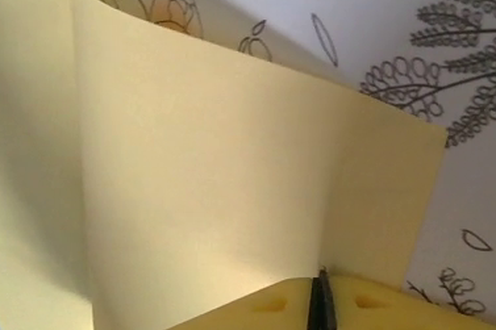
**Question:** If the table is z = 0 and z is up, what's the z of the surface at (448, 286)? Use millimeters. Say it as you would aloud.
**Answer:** zero millimetres

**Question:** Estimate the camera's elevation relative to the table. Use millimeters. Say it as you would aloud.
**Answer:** sixty-one millimetres

